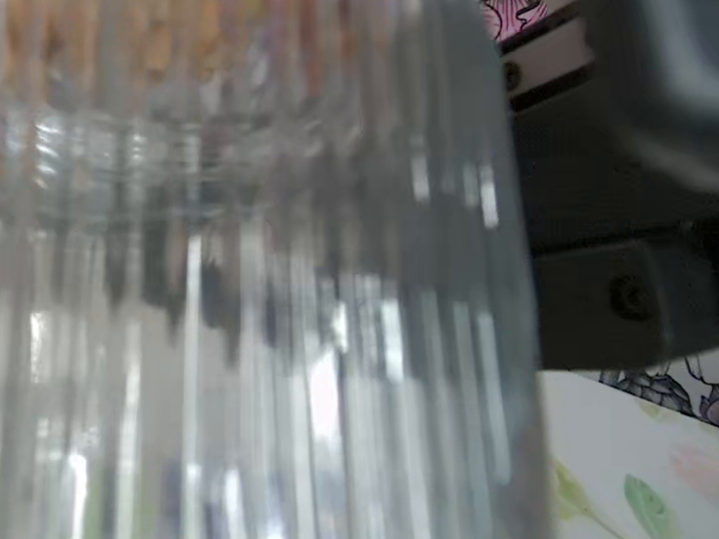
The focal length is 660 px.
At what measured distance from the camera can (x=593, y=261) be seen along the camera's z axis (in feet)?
0.450

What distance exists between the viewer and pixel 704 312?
133mm

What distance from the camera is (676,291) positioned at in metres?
0.130

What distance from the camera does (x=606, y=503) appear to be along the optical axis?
542 mm

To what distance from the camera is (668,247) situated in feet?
0.429

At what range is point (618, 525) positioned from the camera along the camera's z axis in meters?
0.529
